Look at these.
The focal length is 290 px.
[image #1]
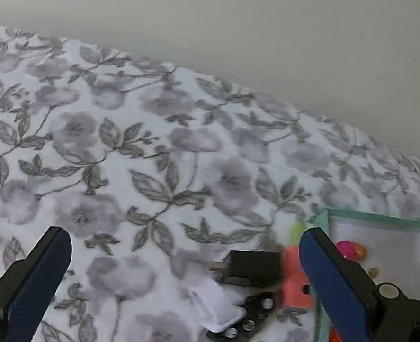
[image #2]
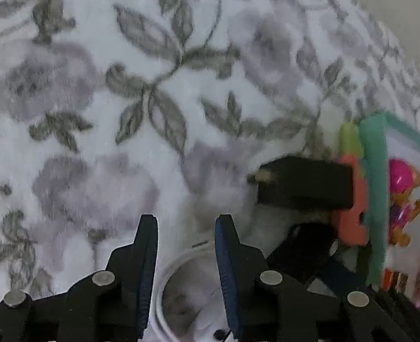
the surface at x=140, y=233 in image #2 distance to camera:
107 mm
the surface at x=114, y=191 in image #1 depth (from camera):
316 mm
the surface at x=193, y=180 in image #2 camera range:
172 mm
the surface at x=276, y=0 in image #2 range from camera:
238 mm
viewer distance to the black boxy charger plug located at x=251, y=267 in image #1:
264 mm
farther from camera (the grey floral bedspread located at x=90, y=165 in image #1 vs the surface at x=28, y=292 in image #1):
the grey floral bedspread located at x=90, y=165 in image #1
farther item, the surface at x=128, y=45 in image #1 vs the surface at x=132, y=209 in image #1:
the surface at x=128, y=45 in image #1
